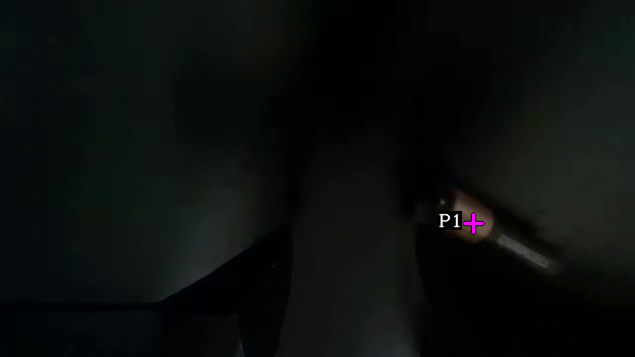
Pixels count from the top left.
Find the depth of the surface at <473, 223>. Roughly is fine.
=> 11 cm
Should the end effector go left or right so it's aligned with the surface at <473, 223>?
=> Right
